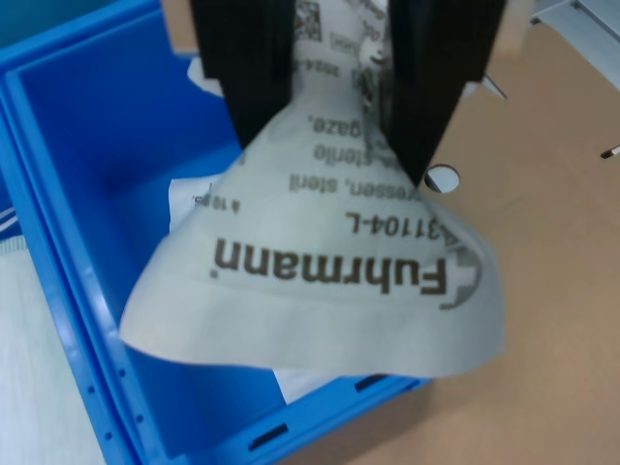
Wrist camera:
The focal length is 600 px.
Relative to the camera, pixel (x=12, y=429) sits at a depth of 346 mm.
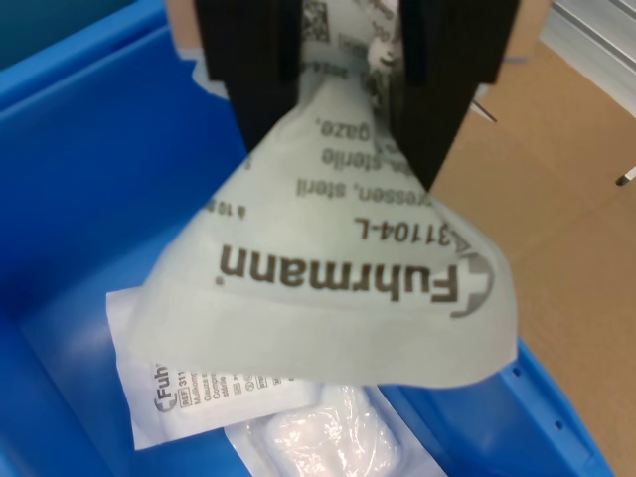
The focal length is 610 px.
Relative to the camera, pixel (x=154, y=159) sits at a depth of 261 mm.
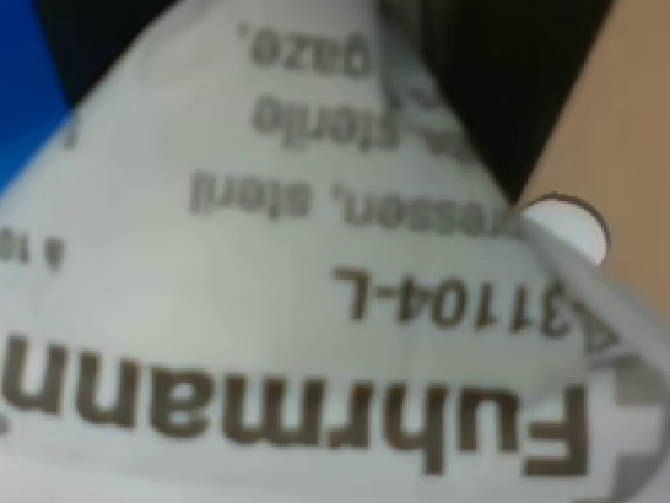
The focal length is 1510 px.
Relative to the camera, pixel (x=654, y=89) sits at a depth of 415 mm.
